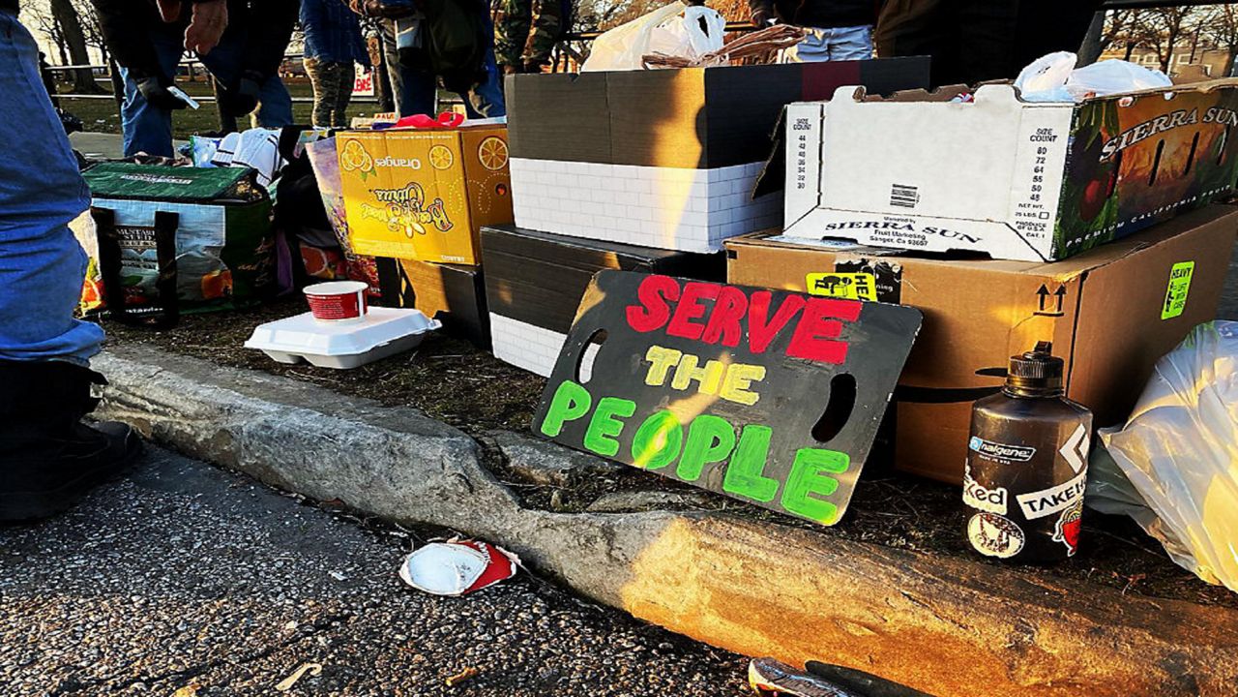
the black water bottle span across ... 0.11 m.
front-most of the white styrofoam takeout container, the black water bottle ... The black water bottle.
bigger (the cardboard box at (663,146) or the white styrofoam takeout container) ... The cardboard box.
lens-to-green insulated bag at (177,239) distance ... 1.95 m.
